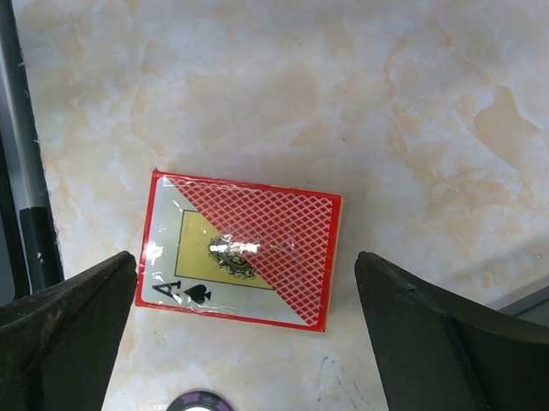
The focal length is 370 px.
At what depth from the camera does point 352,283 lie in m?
0.19

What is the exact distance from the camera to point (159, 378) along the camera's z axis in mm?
190

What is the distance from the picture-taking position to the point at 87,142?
0.20m

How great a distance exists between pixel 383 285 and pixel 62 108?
0.19 meters

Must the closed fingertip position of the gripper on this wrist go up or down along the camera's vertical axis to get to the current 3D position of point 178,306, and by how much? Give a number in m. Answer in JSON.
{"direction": "down", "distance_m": 0.026}

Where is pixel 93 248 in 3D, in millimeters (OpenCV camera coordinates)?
(-97, 23, 193)

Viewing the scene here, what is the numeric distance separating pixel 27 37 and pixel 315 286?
20.6 cm

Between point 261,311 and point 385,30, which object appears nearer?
point 261,311

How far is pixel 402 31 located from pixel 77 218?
0.20 metres

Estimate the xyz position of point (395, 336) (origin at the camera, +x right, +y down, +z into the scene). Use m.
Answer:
(0.036, 0.039, 0.111)

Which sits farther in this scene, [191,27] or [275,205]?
[191,27]

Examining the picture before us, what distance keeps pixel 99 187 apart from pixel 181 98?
65 millimetres

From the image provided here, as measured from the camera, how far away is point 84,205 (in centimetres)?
19.4

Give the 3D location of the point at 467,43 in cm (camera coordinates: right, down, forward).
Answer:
(10.1, -8.5, 19.8)

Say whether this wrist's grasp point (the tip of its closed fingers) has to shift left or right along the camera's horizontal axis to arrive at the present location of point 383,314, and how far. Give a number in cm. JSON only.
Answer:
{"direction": "right", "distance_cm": 4.6}

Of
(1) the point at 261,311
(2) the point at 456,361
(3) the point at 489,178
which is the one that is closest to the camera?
(2) the point at 456,361

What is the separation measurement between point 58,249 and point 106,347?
10.2 cm

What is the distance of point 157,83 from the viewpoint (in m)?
0.20

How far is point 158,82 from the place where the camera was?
197 millimetres

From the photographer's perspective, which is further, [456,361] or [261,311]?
[261,311]

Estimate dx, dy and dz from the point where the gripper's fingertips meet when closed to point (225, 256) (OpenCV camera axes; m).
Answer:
(-0.012, 0.002, 0.023)

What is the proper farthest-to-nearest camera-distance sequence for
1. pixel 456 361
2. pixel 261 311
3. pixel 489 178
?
1. pixel 489 178
2. pixel 261 311
3. pixel 456 361

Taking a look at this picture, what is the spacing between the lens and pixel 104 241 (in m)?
0.19

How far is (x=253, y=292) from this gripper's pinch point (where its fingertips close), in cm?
2.9

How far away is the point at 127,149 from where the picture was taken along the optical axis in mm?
196

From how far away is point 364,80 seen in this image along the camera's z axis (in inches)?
7.75

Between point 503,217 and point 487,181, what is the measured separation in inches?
0.80
